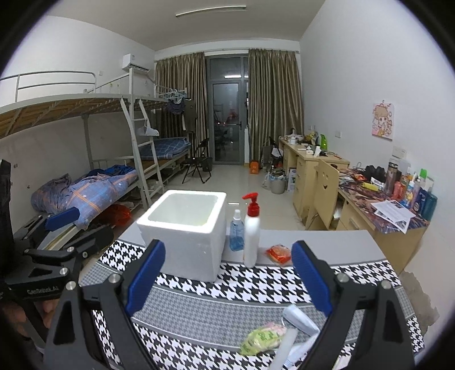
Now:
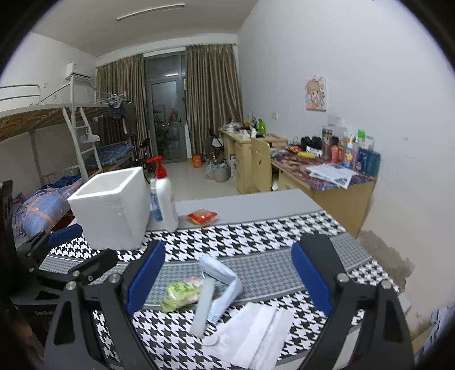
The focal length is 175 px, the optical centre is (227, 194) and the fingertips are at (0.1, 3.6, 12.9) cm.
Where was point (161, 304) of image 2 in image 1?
[241, 347]
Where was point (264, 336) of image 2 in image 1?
out of view
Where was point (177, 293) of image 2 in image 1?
[263, 341]
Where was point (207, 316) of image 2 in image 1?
[284, 362]
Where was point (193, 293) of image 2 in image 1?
[274, 340]
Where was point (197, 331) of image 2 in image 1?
out of view
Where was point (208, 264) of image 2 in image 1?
[293, 314]
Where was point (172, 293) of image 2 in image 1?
[258, 341]
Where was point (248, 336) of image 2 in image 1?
out of view
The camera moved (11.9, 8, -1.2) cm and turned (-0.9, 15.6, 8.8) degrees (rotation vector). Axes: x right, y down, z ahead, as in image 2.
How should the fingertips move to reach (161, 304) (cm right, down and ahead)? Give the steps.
In image 1: (241, 347)
Lens distortion: too large to triangulate
Depth by eye ≈ 24.0 cm
Right of the camera ≈ -11.3 cm
Down from the camera ≈ 18.8 cm
Offset = (right, down, depth) - fingertips = (-11.3, 18.8, 24.0) - (0.1, 3.6, 12.9) = (-11.4, 15.2, 11.1) cm
Is that point where the fingertips would close? no
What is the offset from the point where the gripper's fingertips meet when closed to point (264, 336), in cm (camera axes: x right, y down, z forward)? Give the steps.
In image 1: out of view, so can't triangulate
Depth by eye ≈ 18.8 cm
Right of the camera ≈ 5.4 cm
Down from the camera ≈ 20.8 cm
Offset = (right, down, depth) - fingertips = (5.4, 20.8, 18.8) - (0.1, 3.6, 12.9) = (5.3, 17.2, 5.9) cm
Is that point where the fingertips would close? no
